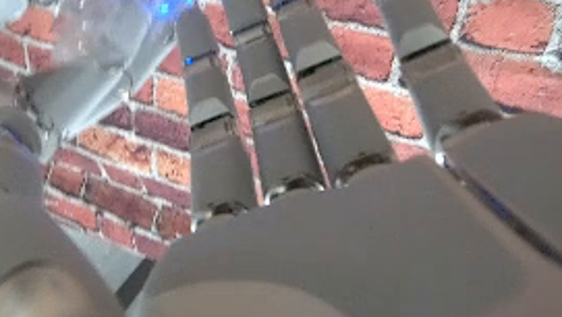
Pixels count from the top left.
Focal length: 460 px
What distance separates the spot at column 169, row 195 from the camera?

Estimated at 87.5 centimetres.

What distance separates the spot at column 110, row 183 from the camera?

Estimated at 91.8 centimetres.

What distance separates the spot at column 142, row 127 from the camera?

Estimated at 81.2 centimetres.

What distance separates the spot at column 177, row 148 from the camera?

Estimated at 80.7 centimetres.

What distance separates the spot at column 146, row 208 from the camera?

Estimated at 91.6 centimetres.

Let me check the distance from the spot at column 110, row 183 to the spot at column 169, row 195.

Close to 14.0 centimetres.

